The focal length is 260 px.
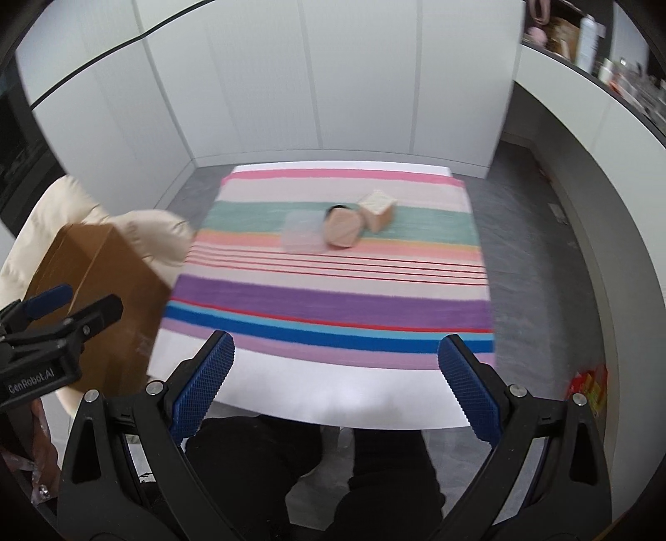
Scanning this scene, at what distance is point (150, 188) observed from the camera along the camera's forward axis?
44.81 inches

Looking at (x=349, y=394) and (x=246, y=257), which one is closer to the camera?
(x=349, y=394)

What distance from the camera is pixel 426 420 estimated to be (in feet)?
0.91

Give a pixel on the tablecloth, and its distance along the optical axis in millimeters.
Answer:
(333, 300), 388 millimeters

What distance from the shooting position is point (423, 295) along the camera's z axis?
1.245 ft

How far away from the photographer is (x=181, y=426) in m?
0.06

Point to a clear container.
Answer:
[301,236]

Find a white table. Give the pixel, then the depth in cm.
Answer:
[325, 399], 30.8 cm

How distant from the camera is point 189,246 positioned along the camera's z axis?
47.5cm

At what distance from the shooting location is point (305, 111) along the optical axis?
108.9 cm

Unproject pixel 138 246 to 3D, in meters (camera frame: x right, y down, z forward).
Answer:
(-0.482, -0.041, 0.497)

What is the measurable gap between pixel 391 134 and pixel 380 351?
1.10 metres

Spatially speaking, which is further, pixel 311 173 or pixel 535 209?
pixel 535 209

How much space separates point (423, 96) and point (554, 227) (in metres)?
0.95

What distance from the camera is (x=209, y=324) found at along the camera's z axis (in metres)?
0.38

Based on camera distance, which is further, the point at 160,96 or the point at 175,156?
the point at 175,156

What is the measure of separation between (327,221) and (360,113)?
91.2 cm

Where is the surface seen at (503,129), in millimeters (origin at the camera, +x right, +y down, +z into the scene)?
(1219, -963, 1372)

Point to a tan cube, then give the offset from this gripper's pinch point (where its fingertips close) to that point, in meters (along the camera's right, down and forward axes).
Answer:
(378,210), offset (0.071, -0.123, 0.285)

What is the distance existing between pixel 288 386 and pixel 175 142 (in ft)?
5.21

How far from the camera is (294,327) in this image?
369 millimetres
